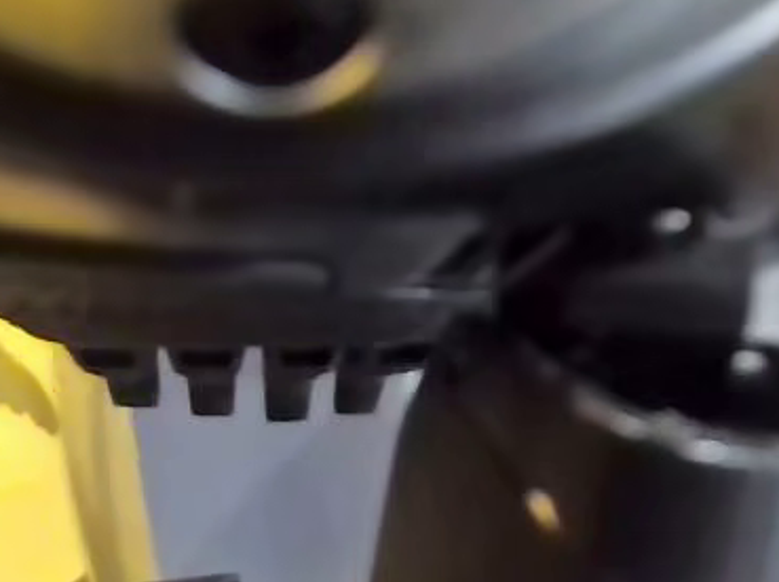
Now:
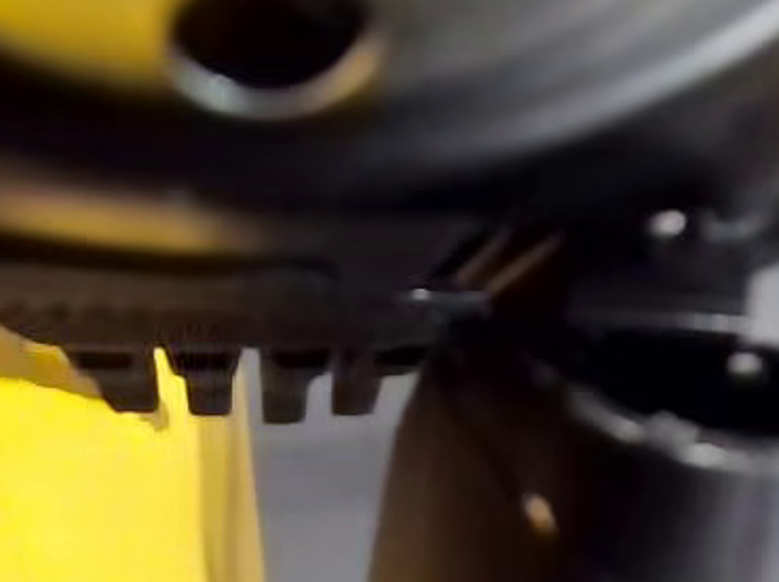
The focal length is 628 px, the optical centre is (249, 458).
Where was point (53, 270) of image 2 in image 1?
on the gripper
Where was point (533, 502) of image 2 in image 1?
on the gripper
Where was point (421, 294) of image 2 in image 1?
on the gripper
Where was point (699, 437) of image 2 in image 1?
on the gripper
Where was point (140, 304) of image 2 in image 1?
on the gripper
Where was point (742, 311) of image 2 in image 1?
on the gripper
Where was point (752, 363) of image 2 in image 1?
on the gripper
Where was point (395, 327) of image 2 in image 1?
on the gripper
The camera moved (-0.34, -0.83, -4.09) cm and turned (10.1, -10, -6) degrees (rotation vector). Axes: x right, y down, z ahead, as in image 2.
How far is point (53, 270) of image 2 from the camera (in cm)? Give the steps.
Same point in image 1: it moves with the camera, so can't triangulate
Estimated depth ≈ 5.7 cm
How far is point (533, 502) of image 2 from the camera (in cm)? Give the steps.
Same point in image 1: it moves with the camera, so can't triangulate
Estimated depth ≈ 4.8 cm
